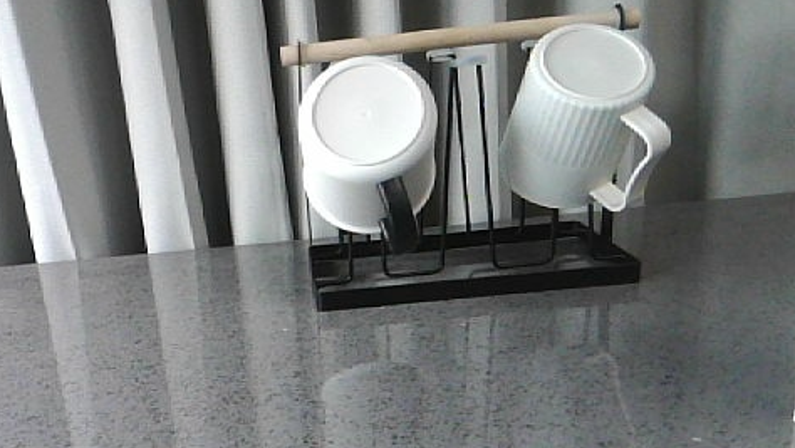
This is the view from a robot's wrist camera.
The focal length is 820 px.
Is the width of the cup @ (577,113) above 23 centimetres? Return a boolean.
False

